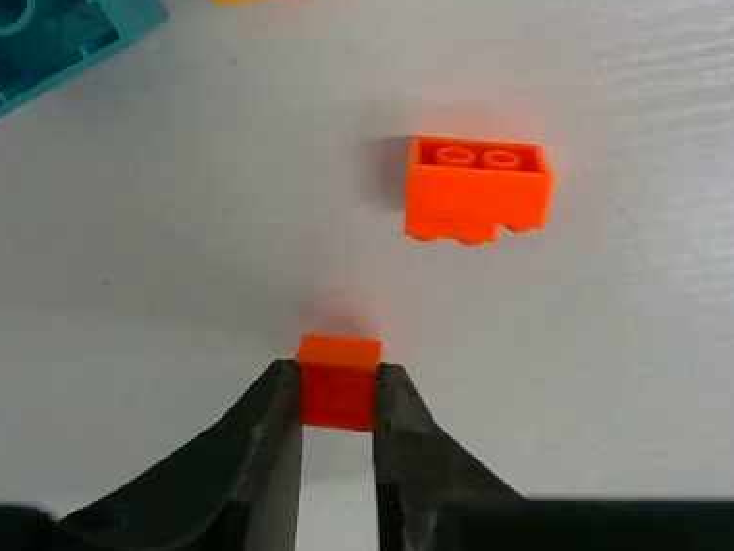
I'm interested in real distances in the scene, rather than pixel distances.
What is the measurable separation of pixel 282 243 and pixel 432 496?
0.272ft

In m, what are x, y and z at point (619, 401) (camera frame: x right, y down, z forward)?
(0.056, 0.028, 0.165)

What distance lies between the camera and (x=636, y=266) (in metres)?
0.15

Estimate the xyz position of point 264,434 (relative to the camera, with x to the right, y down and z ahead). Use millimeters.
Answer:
(-14, 22, 103)

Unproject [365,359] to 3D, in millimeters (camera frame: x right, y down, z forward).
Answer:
(0, 16, 146)

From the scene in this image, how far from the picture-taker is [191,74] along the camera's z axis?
14.0cm

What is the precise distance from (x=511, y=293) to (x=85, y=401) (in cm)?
10.3

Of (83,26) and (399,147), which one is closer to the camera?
(83,26)

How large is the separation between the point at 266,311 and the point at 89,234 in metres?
0.04

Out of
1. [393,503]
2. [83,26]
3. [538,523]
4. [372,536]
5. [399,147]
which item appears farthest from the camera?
[372,536]

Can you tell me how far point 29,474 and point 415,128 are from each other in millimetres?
134

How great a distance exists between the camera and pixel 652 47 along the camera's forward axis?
5.12 inches

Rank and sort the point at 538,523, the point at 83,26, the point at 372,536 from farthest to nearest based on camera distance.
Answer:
the point at 372,536 → the point at 83,26 → the point at 538,523

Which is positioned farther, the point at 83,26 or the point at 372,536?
the point at 372,536

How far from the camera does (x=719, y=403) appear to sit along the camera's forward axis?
16.3cm

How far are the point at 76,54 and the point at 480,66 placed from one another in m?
0.07

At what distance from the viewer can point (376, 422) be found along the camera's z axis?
12.3cm

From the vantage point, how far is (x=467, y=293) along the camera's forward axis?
0.16 m

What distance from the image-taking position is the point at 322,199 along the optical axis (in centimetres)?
14.9

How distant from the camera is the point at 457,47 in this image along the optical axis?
0.13 m

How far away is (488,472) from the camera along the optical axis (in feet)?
0.29

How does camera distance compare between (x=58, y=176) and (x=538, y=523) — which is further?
(x=58, y=176)

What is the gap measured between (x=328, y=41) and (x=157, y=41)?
32mm
